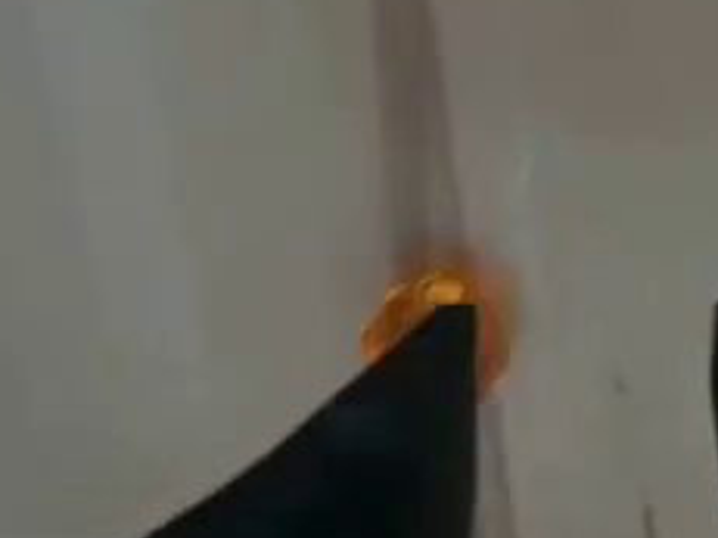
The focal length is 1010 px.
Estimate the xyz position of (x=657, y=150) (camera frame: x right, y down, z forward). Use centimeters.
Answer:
(4.5, -1.8, 14.7)

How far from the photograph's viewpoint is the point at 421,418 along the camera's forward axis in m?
0.078

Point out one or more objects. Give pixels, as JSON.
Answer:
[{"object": "orange trinket", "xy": [421, 306]}]

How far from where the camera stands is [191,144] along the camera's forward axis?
16.9 cm

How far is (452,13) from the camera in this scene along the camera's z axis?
0.485ft

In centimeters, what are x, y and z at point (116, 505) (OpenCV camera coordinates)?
(-4.5, 4.4, 20.5)

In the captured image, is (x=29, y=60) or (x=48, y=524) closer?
(x=29, y=60)

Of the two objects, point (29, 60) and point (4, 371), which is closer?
point (29, 60)

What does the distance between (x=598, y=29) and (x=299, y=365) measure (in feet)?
0.255

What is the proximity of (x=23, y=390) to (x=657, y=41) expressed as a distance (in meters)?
0.132

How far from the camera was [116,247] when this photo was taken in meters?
0.181

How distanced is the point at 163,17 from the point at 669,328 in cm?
9.4

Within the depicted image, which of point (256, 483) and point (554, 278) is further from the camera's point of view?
point (554, 278)

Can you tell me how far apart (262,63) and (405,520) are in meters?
0.105

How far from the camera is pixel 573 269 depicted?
0.521ft

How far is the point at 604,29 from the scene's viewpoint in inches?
5.60

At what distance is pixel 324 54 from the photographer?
156 mm

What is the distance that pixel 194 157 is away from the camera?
0.556 feet
